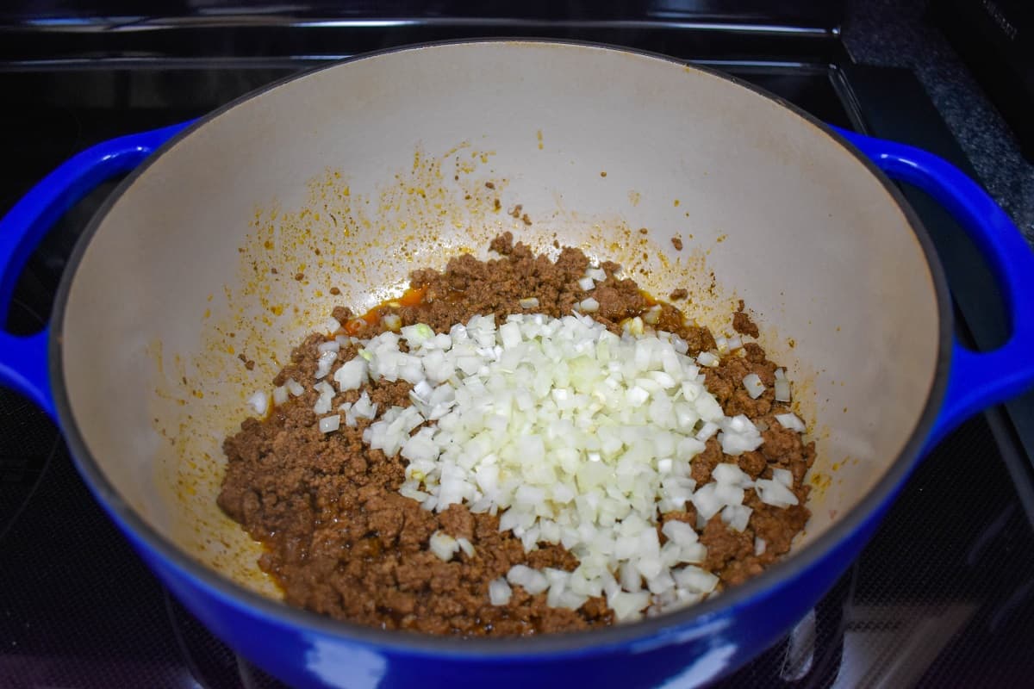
Can you tell how far the chopped white onion at pixel (x=560, y=446) is from the camera? (in centimetres) Use a full sentence. Answer: The chopped white onion at pixel (x=560, y=446) sits 42cm from the camera.
Can I get the width of the pot rim? (in centimetres) Tell me briefly. Answer: The pot rim is approximately 23cm in width.
Estimate the actual length of the browned ground beef at pixel (x=388, y=530). (in centimetres) Use a full sentence. Answer: The real-world length of the browned ground beef at pixel (x=388, y=530) comes to approximately 21cm.
For a two-finger grasp, how wide is the chopped white onion at pixel (x=560, y=446)? (in centimetres) Use a full sentence. Answer: The estimated width of the chopped white onion at pixel (x=560, y=446) is 13cm.
Camera-to-browned ground beef at pixel (x=388, y=530) range? (in centimetres) Use a full sentence. Answer: The browned ground beef at pixel (x=388, y=530) is at a depth of 40cm.
